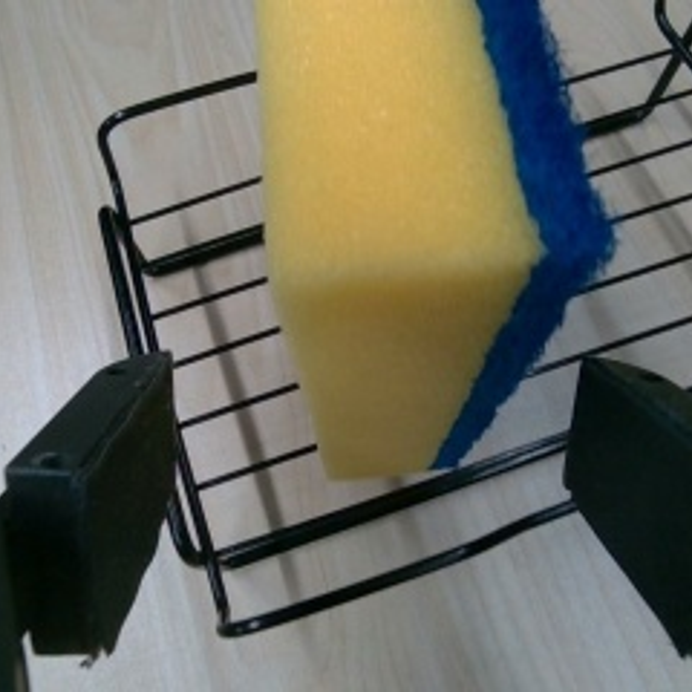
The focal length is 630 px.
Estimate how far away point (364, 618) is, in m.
0.180
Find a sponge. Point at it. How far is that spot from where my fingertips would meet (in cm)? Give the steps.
Where the fingertips would meet: at (359, 382), depth ≈ 11.2 cm
Sponge: at (439, 234), depth ≈ 6.2 cm
Forward = object depth - fingertip depth = 6.2 - 11.2 = -5.0 cm
Right of the fingertips ≈ 0.4 cm
Down from the fingertips ≈ -1.7 cm
Straight-line distance = sqrt(forward^2 + right^2 + down^2) = sqrt((-5.0)^2 + 0.4^2 + (-1.7)^2) = 5.3 cm
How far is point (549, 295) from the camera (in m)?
0.067
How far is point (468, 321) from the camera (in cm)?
7.2
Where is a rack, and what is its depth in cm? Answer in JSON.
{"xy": [249, 488], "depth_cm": 19.6}
